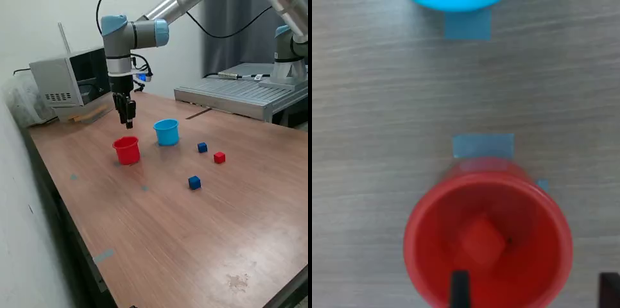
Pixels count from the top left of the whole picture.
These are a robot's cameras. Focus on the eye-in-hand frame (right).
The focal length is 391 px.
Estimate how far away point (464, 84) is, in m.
0.274
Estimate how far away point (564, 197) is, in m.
0.289
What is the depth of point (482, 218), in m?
0.285
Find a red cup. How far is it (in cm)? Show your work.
Location: (418, 239)
Edge pixels: (405, 233), (570, 233)
Span in the image = 570 - 405 = 165 px
Actual span: about 9.0 cm
Depth = focal length * actual span / span in the image = 391 * 9.0 / 165 = 21.3 cm
